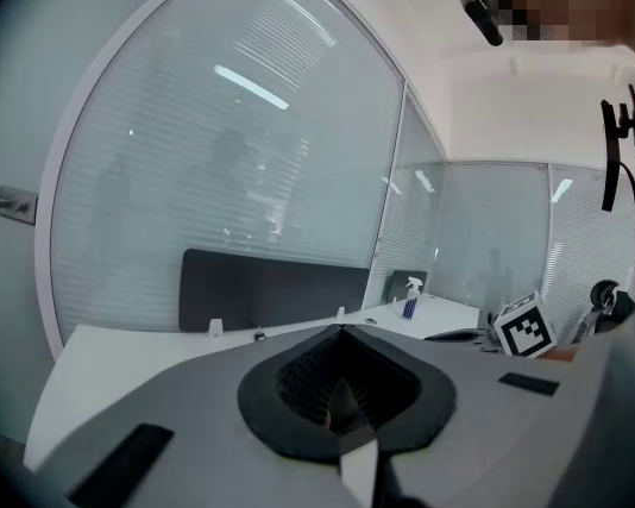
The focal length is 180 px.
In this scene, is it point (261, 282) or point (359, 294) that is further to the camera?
point (359, 294)

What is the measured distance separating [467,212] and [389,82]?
1539 millimetres

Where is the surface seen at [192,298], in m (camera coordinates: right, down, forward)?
(-0.341, 0.123, 0.444)

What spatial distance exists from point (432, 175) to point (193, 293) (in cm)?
188.8

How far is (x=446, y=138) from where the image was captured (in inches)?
59.94

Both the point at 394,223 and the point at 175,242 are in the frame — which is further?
the point at 394,223

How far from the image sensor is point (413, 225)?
125.1 centimetres

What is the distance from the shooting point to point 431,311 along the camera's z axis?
45.44 inches

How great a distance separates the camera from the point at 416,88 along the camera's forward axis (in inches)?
37.77

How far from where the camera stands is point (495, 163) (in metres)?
1.253

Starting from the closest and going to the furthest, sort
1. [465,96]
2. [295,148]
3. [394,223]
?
1. [295,148]
2. [394,223]
3. [465,96]

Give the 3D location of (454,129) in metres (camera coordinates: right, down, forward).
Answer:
(1.710, -1.572, 1.554)

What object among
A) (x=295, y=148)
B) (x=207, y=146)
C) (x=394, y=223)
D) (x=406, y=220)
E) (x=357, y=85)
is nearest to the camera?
(x=207, y=146)

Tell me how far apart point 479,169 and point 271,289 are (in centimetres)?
234.8

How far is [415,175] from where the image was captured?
3.788 ft

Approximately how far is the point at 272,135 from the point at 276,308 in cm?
58.1

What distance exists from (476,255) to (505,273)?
1.178ft

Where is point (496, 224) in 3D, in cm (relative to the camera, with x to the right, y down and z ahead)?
(180.4, -26.7, 128.6)

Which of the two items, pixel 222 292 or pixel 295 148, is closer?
pixel 222 292

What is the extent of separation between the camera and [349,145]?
0.703 meters

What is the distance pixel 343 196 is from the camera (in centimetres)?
74.8

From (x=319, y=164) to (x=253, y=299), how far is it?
0.532m

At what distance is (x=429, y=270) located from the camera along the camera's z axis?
1.758 m
